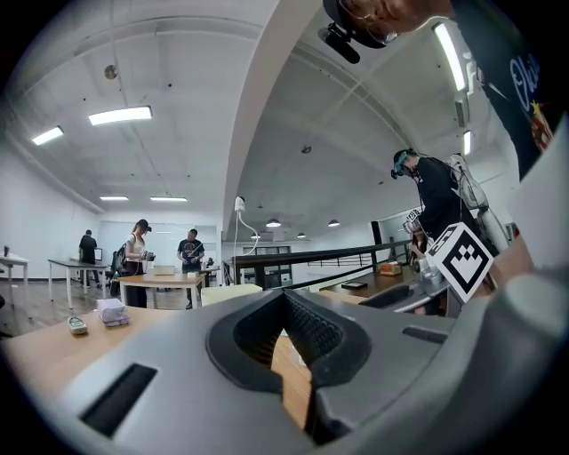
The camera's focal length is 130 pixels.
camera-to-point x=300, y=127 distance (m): 2.43
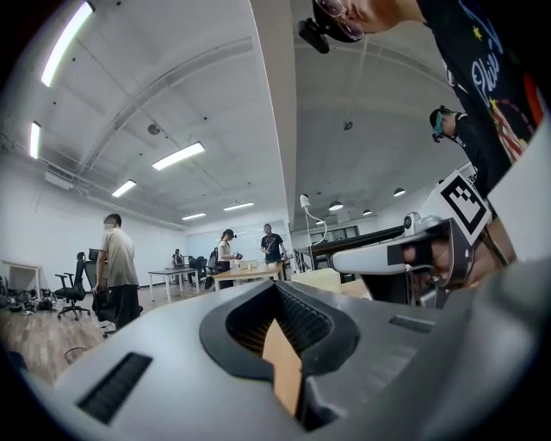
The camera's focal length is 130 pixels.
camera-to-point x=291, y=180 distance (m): 2.19
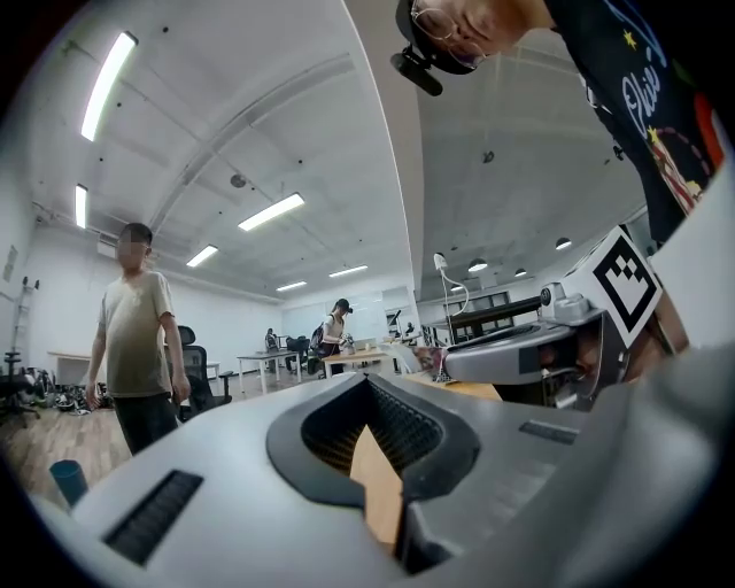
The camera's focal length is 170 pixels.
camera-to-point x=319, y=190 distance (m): 2.94
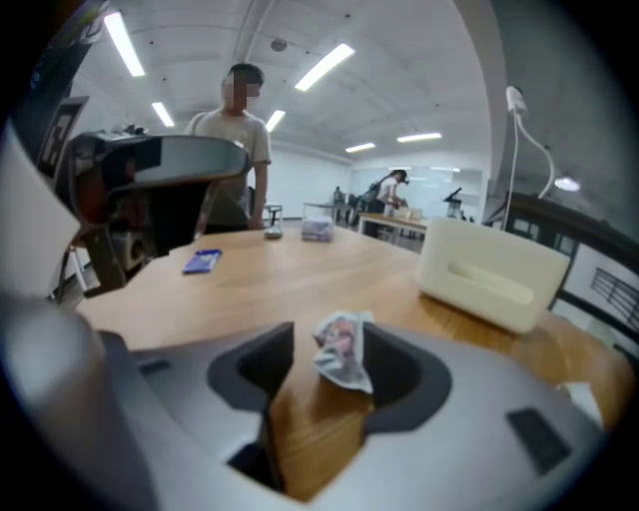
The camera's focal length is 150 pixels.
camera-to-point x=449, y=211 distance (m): 3.65
